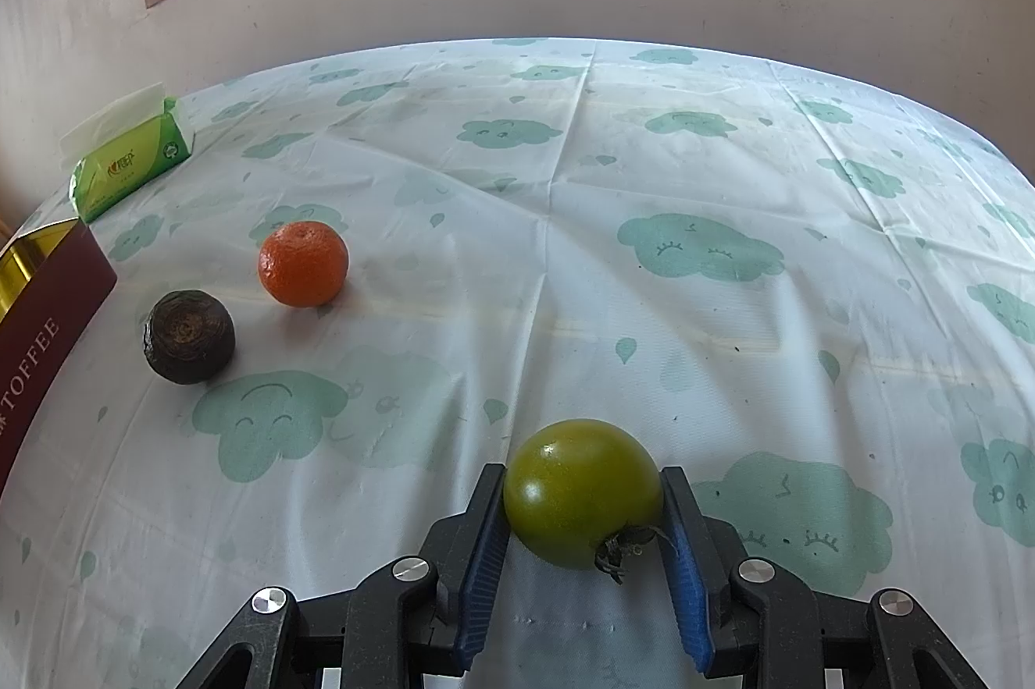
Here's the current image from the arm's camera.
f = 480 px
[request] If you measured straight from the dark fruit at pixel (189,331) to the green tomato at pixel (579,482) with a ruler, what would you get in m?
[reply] 0.159m
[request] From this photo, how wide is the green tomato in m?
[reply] 0.035m
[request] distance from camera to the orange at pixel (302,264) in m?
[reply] 0.157m
